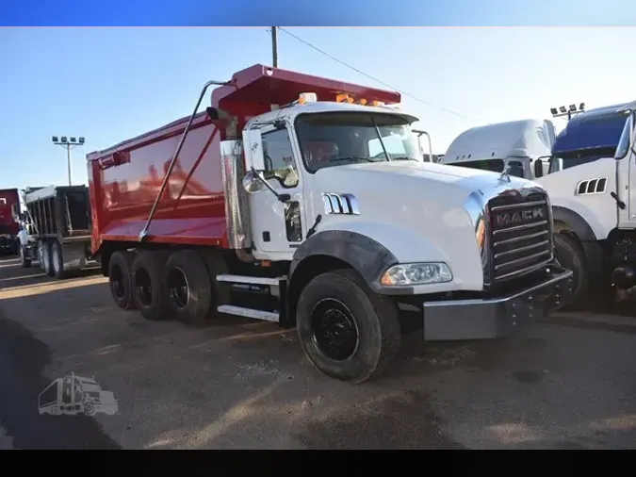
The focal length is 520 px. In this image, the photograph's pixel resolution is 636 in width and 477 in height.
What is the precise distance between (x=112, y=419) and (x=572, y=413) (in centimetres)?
357

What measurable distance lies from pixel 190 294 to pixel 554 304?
4.36 meters

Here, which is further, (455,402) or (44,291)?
(44,291)

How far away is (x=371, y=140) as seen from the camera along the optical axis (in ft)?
17.8

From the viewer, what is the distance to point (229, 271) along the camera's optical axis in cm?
661

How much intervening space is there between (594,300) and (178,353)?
225 inches

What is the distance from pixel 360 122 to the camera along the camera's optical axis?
17.8 ft

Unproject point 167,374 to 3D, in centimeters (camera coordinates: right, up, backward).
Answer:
(-151, -137, -518)

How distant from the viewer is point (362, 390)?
441 centimetres

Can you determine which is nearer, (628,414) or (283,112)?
(628,414)

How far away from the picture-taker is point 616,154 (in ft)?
20.7

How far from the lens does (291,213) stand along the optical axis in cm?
533

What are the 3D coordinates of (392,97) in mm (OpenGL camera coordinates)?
(938, 1776, -6504)

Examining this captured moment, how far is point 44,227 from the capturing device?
50.5 ft

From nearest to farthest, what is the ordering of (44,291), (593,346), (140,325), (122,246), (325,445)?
(325,445) → (593,346) → (140,325) → (122,246) → (44,291)

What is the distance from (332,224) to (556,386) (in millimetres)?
2362

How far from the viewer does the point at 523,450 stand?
11.0ft

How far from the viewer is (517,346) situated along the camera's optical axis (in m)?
5.43

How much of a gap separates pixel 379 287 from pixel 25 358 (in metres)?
4.40

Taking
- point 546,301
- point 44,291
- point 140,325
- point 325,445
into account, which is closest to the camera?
point 325,445

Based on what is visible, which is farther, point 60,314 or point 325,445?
point 60,314

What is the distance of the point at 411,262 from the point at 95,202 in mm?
7412

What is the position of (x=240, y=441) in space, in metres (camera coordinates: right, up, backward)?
(-0.55, -1.45, -3.69)
